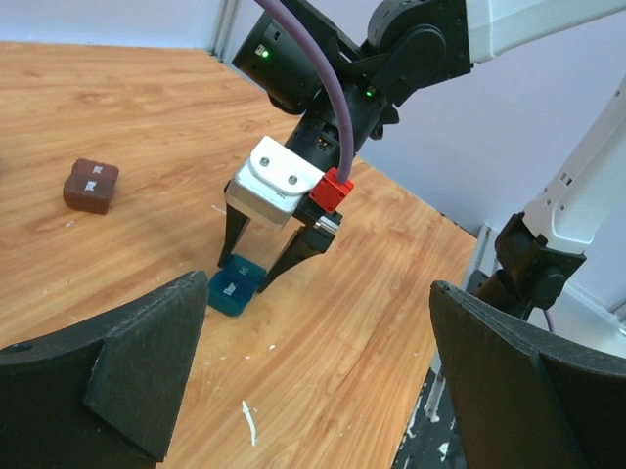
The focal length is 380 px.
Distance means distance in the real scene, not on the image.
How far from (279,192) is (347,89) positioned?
123 mm

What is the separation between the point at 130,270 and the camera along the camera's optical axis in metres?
0.340

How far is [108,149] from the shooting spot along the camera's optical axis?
0.450 m

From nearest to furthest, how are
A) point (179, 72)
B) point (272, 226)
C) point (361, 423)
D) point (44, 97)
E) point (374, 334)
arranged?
point (272, 226) < point (361, 423) < point (374, 334) < point (44, 97) < point (179, 72)

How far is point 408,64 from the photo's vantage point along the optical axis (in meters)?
0.273

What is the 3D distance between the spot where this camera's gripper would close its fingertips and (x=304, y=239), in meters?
0.142

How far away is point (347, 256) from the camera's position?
49.5 centimetres

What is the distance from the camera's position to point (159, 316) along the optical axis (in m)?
0.107

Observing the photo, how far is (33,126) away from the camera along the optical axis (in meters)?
0.425

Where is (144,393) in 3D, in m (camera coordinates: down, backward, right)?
(0.040, -0.099, -0.046)

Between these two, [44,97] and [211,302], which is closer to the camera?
[211,302]

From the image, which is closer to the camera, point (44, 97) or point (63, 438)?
point (63, 438)

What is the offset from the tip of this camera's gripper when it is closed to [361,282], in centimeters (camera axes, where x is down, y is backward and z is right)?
(3.6, -31.7, 5.2)

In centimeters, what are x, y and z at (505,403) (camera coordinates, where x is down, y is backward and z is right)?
(3.8, -8.7, 4.3)

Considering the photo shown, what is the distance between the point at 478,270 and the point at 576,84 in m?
0.350

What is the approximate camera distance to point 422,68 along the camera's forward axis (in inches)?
10.90

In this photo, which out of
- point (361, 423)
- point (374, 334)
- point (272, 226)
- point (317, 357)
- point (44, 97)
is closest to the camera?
point (272, 226)

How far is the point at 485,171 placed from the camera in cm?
74.5

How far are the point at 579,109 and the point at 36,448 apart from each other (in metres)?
0.795

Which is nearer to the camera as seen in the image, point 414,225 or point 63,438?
point 63,438

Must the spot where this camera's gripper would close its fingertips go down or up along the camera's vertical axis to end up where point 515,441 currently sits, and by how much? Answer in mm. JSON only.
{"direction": "down", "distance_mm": 26}

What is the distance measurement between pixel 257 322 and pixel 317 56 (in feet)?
0.809

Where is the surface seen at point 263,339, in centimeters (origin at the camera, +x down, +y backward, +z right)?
(9.2, -34.5, -5.0)

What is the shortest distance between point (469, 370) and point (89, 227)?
361mm

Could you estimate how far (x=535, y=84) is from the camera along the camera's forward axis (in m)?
0.654

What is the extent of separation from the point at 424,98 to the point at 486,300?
438mm

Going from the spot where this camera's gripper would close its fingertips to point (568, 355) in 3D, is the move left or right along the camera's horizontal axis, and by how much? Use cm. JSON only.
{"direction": "right", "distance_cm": 5.2}
